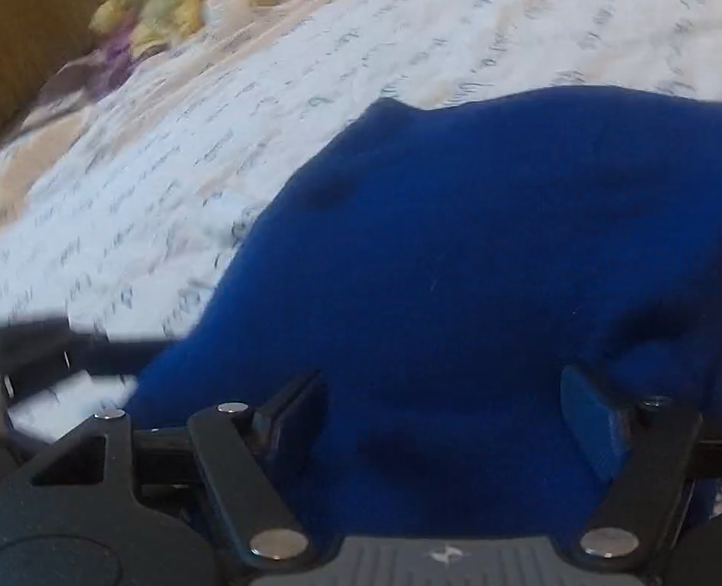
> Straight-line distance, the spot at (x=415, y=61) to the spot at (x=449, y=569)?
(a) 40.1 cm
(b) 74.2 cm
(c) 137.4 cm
(a)
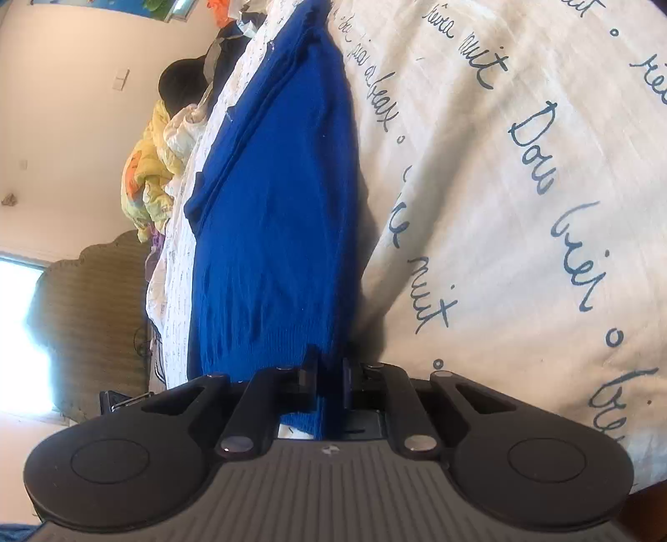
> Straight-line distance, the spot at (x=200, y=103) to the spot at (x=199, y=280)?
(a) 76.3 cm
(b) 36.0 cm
(a)
